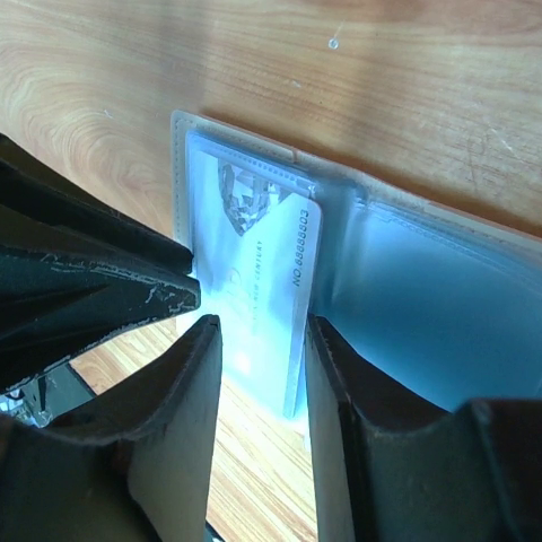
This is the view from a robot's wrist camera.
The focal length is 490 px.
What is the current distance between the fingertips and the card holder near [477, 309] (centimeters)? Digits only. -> 6.7
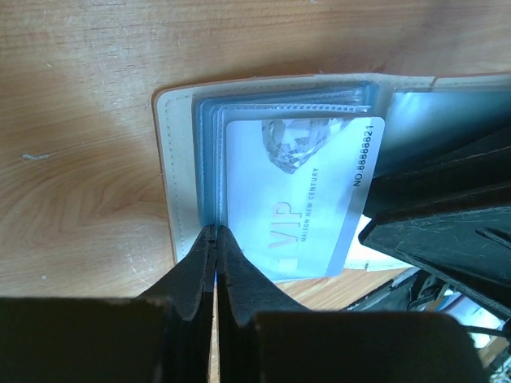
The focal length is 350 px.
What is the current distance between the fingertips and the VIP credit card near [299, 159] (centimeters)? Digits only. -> 4.7
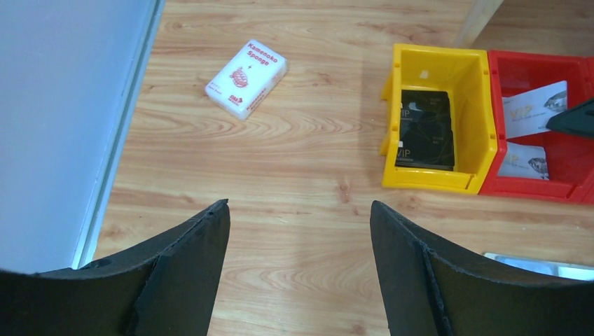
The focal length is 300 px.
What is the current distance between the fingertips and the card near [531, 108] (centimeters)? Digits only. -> 35.7
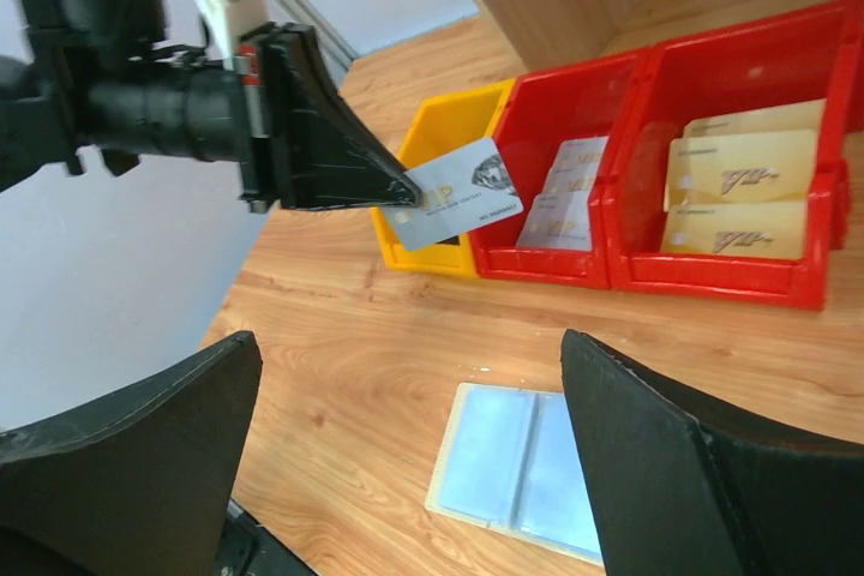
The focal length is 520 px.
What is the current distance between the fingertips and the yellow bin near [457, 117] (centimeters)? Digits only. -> 43.4
